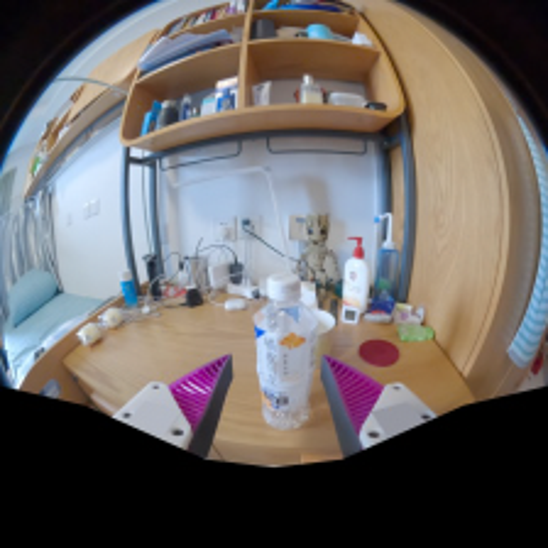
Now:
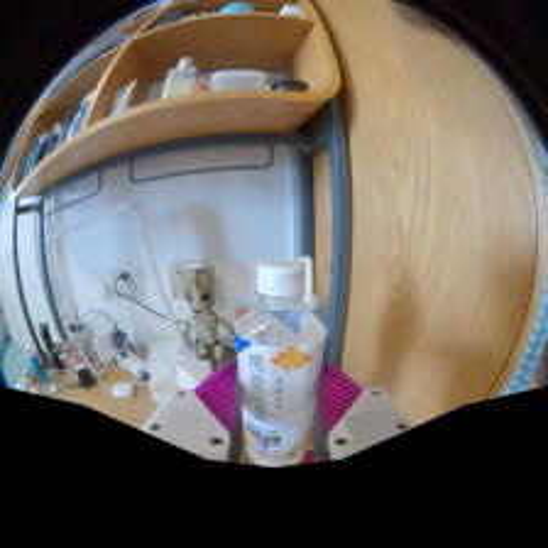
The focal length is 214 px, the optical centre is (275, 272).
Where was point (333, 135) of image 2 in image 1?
[403, 138]
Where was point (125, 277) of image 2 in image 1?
[247, 223]
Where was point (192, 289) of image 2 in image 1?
[313, 225]
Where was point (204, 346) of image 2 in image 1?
[311, 272]
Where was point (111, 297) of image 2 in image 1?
[229, 238]
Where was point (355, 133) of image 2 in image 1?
[416, 137]
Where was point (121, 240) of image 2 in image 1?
[246, 195]
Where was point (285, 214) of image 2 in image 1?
[371, 188]
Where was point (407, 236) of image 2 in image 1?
[444, 195]
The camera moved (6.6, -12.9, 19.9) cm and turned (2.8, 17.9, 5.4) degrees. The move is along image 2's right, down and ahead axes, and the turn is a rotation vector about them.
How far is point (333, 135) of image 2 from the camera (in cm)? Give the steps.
Match in image 1: (403, 138)
Lens distortion: too large to triangulate
Estimated depth ≈ 28.9 cm
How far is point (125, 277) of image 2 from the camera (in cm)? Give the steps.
Match in image 1: (247, 223)
Lens distortion: too large to triangulate
Estimated depth ≈ 45.6 cm
